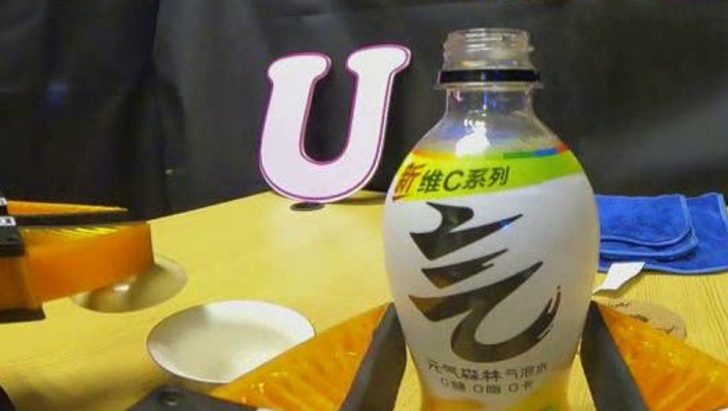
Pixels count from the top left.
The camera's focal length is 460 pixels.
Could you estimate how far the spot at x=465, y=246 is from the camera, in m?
0.107

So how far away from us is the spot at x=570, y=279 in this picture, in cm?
10.9

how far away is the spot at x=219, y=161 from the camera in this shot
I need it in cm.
93.7

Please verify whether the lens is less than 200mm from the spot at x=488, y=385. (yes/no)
yes

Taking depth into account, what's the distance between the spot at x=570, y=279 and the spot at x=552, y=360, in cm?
3.2

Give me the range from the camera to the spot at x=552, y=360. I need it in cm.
11.8

